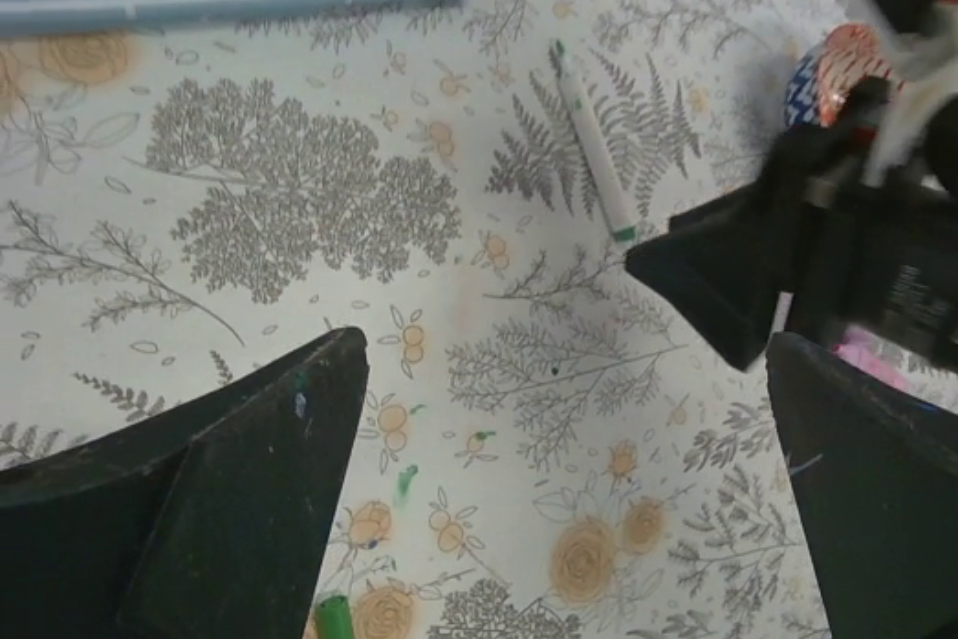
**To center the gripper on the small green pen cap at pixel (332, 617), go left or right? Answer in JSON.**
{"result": "left"}

